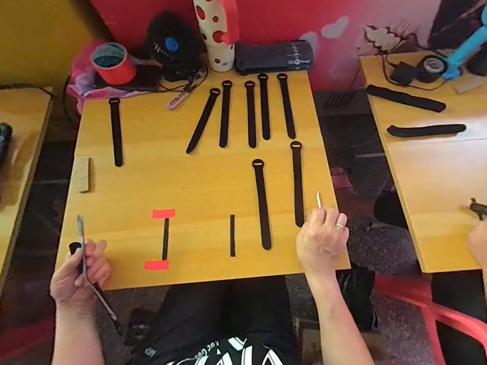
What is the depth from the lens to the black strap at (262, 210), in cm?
45.1
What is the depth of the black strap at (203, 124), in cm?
51.8
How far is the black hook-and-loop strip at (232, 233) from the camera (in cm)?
43.4
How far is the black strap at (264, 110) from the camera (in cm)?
53.3
